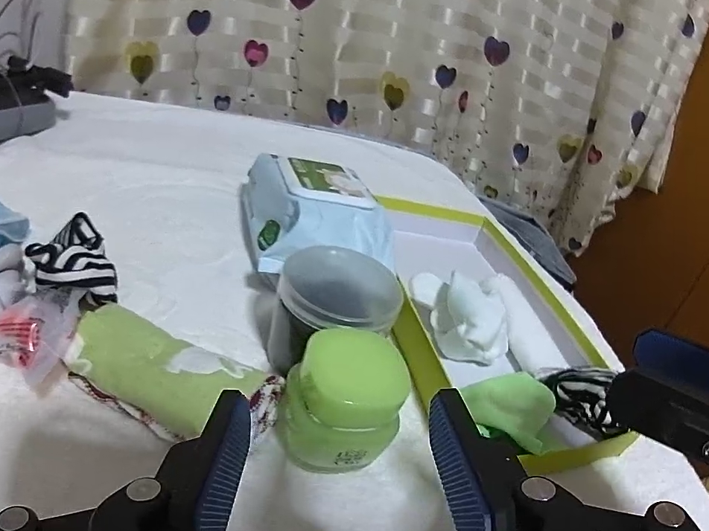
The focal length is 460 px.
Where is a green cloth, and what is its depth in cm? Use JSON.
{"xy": [128, 356], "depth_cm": 19.7}
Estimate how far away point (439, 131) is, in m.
0.891
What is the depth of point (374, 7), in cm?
70.7
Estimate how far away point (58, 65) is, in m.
0.572
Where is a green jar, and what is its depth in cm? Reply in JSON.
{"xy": [347, 390], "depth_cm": 19.1}
